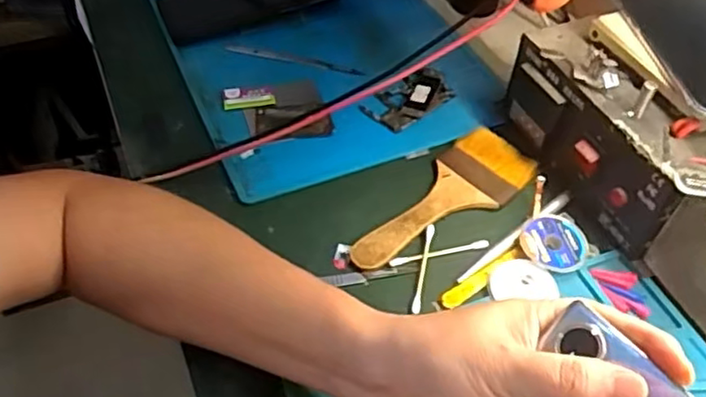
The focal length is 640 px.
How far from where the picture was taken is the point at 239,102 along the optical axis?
1.732ft

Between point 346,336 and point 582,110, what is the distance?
0.233 m

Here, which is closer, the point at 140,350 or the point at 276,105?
the point at 276,105

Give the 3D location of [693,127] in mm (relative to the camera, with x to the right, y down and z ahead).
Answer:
(206, -43, 390)

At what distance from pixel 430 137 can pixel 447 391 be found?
0.860 feet

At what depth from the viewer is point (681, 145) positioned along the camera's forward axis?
15.42 inches

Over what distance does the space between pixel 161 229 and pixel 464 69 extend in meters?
0.305

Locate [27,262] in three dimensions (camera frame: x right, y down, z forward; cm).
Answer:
(-18.1, 3.5, 35.8)

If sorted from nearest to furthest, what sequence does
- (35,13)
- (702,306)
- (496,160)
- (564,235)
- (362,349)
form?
(362,349) → (702,306) → (564,235) → (496,160) → (35,13)

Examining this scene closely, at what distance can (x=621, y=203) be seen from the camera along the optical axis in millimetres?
413

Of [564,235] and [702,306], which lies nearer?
[702,306]

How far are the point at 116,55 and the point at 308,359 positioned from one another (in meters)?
0.372

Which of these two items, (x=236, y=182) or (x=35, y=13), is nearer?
(x=236, y=182)

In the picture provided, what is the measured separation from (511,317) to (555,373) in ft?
0.129

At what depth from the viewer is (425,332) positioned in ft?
0.995

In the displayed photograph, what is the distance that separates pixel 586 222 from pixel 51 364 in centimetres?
113.0

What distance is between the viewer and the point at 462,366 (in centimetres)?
28.6

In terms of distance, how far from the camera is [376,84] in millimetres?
440

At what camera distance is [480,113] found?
1.750 ft

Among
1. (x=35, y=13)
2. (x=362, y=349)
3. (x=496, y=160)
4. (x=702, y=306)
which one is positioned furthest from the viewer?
(x=35, y=13)

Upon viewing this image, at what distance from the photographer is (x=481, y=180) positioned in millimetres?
479

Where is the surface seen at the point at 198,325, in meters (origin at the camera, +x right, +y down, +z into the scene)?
(-0.085, 0.070, 0.353)

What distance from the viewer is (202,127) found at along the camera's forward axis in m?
0.515
